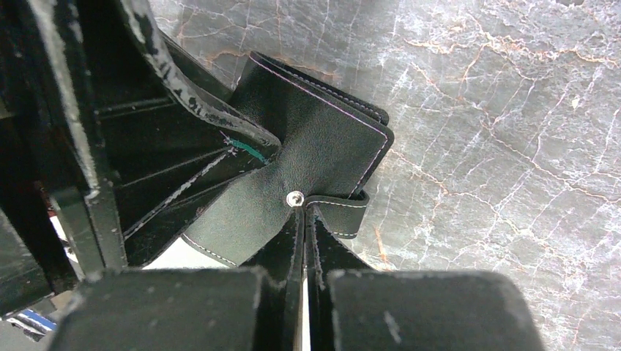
How far does the camera sit from pixel (x=443, y=57)? [cm] Digits only.
=> 14.8
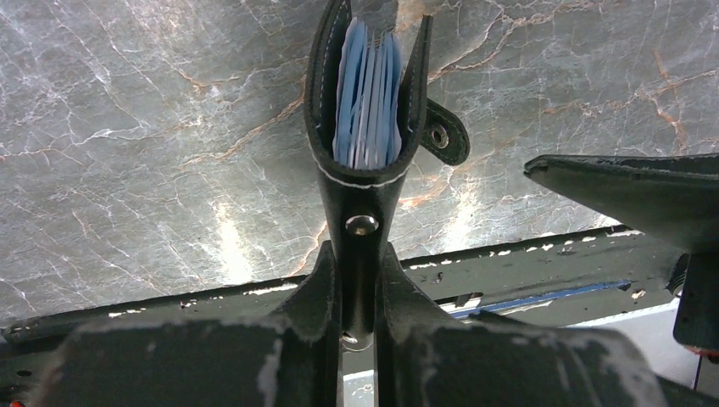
How far does the camera sit from pixel (x=600, y=79)? [cm] Digits only.
=> 17.1
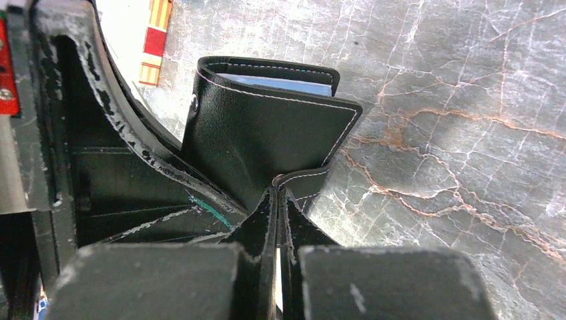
How far does the camera sit from pixel (x=135, y=134)? [cm] Digits only.
=> 9.2
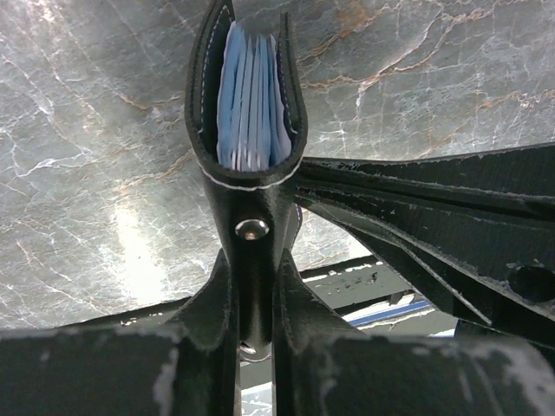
How far does the camera sit from pixel (x=551, y=166)? [cm] Digits only.
=> 8.6
